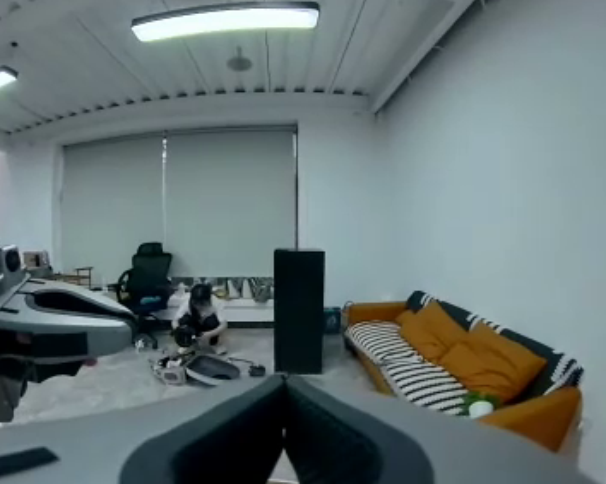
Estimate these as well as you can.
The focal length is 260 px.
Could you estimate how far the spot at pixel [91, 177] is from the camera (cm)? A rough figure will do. 315 cm
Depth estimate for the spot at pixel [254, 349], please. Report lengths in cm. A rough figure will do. 263 cm
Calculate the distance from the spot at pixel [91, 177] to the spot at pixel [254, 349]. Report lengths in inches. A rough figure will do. 136 in
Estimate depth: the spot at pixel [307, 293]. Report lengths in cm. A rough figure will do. 208 cm
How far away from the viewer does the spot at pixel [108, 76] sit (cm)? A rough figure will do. 217 cm
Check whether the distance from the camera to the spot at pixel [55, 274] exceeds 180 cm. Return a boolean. true
